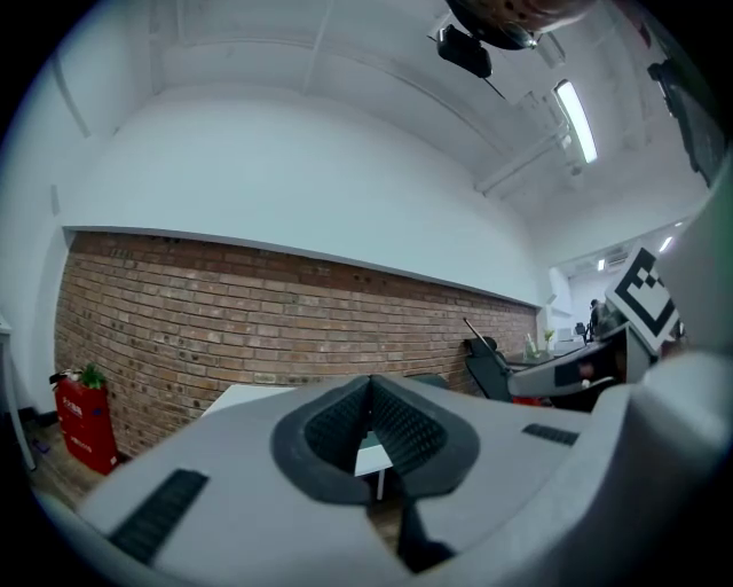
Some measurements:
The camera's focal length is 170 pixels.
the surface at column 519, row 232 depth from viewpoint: 2.19 m
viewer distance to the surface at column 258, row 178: 0.73 m
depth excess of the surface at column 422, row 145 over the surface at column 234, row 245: 0.69 m
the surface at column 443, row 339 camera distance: 1.20 m
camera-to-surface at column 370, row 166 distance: 1.07 m
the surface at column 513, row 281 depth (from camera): 1.69 m
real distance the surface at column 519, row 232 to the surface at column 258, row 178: 3.40 m
